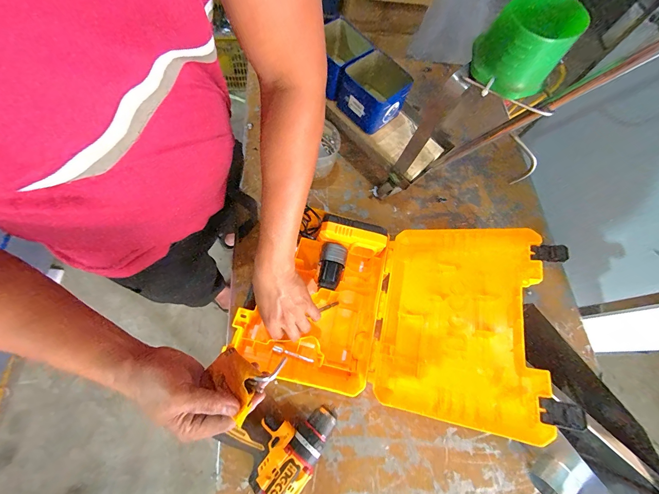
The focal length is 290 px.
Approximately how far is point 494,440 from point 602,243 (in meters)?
0.50

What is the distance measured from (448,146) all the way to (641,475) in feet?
2.17

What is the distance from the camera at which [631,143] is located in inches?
25.83

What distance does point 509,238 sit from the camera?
49.9cm

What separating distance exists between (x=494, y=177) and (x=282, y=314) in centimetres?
68.8

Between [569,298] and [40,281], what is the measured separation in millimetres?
934

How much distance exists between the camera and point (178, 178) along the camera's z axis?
0.34m

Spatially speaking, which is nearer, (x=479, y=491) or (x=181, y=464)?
(x=479, y=491)

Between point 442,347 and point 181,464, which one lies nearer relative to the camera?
point 442,347

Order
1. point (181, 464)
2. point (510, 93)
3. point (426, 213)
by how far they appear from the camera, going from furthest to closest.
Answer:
point (181, 464), point (426, 213), point (510, 93)

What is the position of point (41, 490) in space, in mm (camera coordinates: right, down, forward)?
(-1052, 889, 1068)

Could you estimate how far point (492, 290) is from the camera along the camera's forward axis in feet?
1.60

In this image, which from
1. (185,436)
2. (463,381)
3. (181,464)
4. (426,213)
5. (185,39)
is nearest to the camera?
(185,39)

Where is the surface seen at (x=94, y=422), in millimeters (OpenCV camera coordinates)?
(-933, 697, 1163)

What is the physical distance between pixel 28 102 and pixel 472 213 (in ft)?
2.53

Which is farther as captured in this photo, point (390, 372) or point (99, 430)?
point (99, 430)

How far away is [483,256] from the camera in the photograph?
1.683 feet

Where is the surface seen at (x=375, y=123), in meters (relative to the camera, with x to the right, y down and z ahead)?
(0.100, -0.267, 0.632)

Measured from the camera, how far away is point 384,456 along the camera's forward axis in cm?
49.6

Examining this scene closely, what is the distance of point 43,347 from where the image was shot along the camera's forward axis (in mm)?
289

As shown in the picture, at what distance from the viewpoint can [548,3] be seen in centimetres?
38.7

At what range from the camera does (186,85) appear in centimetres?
29.6

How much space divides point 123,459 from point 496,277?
1.47 metres
